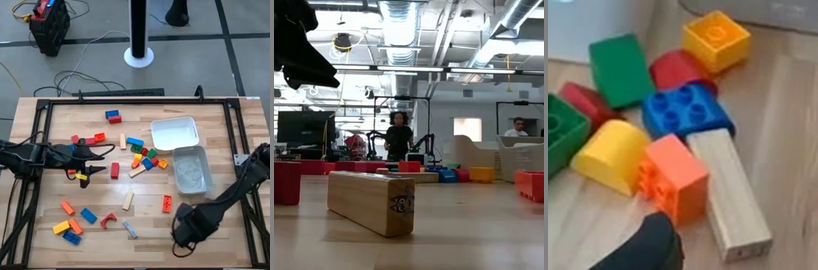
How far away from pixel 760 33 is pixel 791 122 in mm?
89

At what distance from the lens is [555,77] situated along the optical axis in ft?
1.18

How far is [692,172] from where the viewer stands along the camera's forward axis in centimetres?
27.7

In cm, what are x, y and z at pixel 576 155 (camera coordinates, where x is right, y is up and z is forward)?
(-5.7, -1.1, 30.9)

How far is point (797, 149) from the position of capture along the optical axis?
1.090 ft

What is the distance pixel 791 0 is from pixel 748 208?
0.578 feet

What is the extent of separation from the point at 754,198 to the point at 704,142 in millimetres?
44

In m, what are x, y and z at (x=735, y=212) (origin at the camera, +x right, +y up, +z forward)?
(0.027, -0.039, 0.282)

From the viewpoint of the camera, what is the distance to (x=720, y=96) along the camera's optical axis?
0.36m

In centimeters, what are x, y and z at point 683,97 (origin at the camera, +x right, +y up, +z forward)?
(0.1, 2.1, 32.4)

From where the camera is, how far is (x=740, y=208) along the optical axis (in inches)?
11.16

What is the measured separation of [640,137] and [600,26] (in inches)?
3.20

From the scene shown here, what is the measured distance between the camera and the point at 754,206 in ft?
0.93

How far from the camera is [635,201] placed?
0.30 m

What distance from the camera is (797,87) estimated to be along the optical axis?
370 millimetres

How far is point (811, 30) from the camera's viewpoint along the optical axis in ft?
1.34

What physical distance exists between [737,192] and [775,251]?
0.04 m
